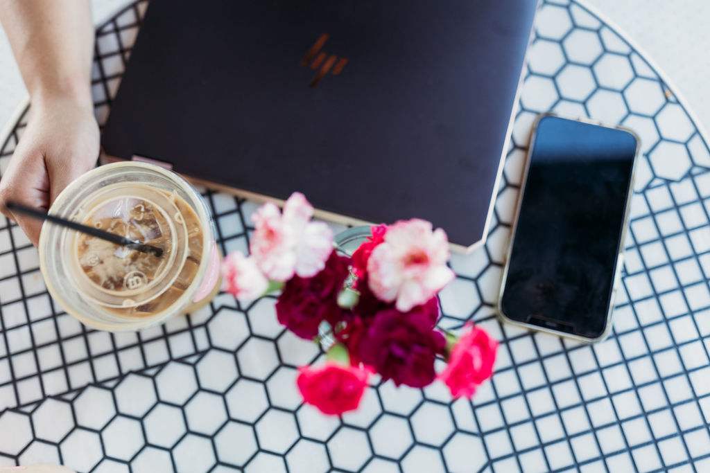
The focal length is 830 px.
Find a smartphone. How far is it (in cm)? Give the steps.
Position in the image: (568, 229)
Edge pixels: (552, 331), (588, 122)
Span in the image = √((588 − 552)² + (331 − 122)²) = 212 px
Actual span ≈ 16.0 cm
Depth = focal length × actual span ÷ span in the image = 830 × 16.0 ÷ 212 = 62.6 cm
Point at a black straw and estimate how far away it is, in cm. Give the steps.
Position in the image: (84, 229)
Edge pixels: (5, 205), (161, 253)
Span in the image = √((161 − 5)² + (253 − 205)²) = 163 px
Actual span ≈ 9.0 cm
Depth = focal length × actual span ÷ span in the image = 830 × 9.0 ÷ 163 = 45.8 cm
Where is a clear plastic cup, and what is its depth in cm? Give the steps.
Position in the image: (123, 269)
Edge pixels: (39, 265), (213, 233)
Span in the image = √((213 − 39)² + (265 − 233)²) = 177 px
Actual span ≈ 11.0 cm
Depth = focal length × actual span ÷ span in the image = 830 × 11.0 ÷ 177 = 51.6 cm
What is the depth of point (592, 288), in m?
0.622
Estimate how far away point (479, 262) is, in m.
0.640
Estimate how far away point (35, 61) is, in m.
0.643
